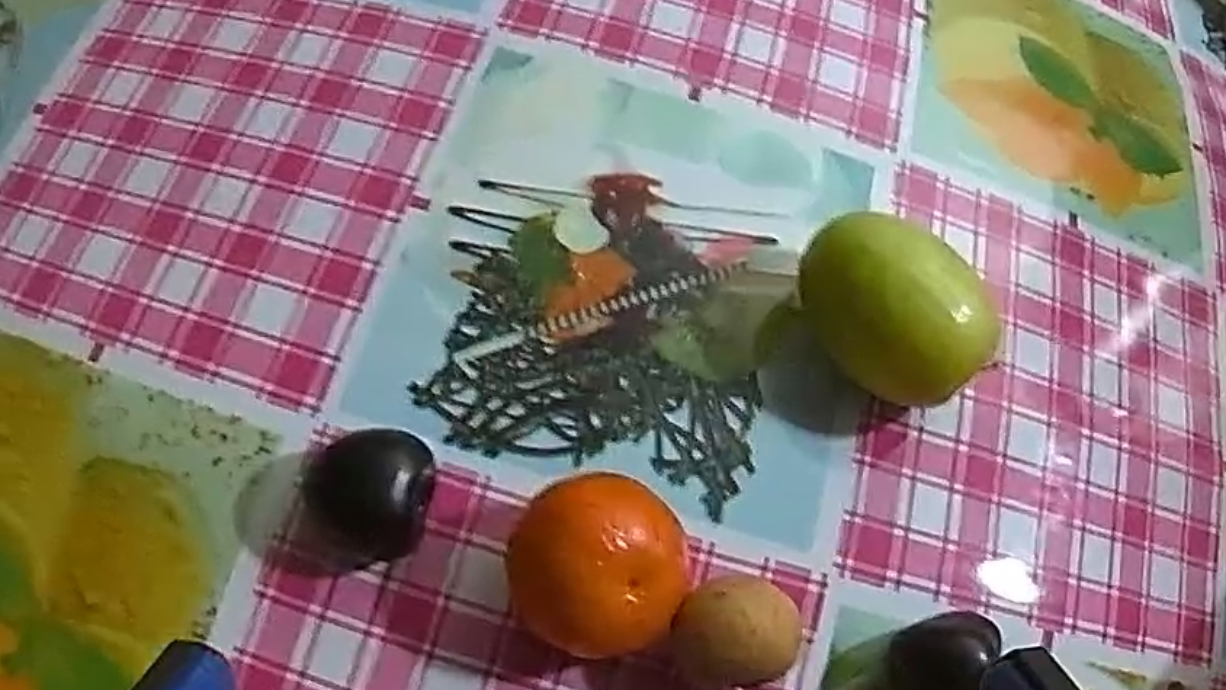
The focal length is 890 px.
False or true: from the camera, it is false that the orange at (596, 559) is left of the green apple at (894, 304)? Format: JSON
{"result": "false"}
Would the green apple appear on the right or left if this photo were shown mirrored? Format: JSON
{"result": "left"}
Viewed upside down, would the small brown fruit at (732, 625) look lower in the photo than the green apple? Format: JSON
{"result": "no"}
